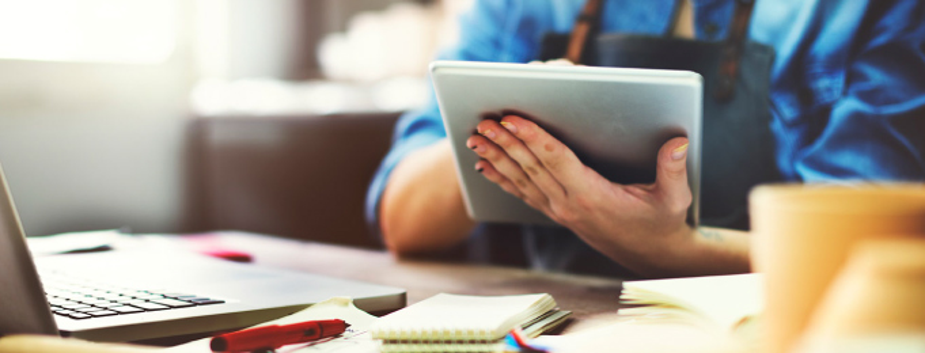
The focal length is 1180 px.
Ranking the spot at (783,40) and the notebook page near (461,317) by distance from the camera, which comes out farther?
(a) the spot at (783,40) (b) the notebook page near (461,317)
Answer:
a
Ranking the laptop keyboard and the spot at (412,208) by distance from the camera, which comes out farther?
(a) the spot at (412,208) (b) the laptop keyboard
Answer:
a
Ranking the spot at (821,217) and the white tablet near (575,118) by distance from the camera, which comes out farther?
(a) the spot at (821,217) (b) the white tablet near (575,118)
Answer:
b
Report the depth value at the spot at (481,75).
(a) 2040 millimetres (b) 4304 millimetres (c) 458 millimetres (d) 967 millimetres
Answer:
d
